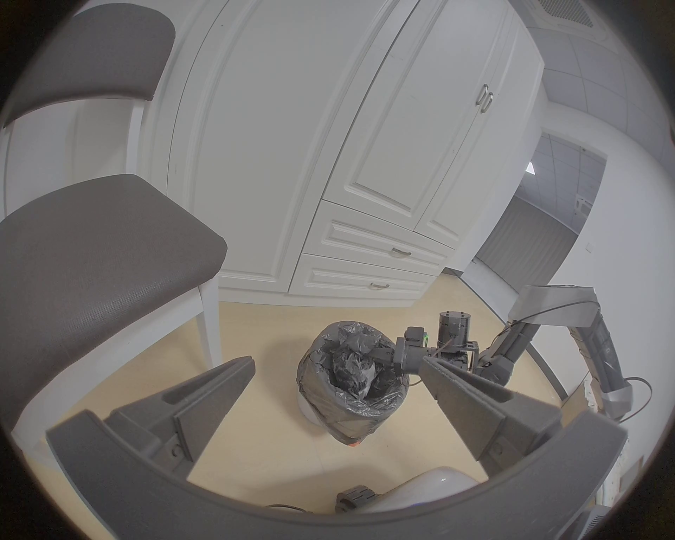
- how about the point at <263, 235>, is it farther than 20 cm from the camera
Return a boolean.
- True
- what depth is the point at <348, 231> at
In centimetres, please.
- The camera sees the point at <348, 231> at a depth of 58.6 cm.
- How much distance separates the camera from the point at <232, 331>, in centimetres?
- The point at <232, 331> sits 52.9 cm from the camera.
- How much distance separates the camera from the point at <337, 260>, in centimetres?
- Seen from the camera, the point at <337, 260> lies at a depth of 64.8 cm.
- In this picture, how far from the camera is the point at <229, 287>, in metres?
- The camera sees the point at <229, 287> at a depth of 0.563 m.
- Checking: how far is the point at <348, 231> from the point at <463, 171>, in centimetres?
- The straight-line distance between the point at <348, 231> and the point at <463, 171> is 52.4 cm.
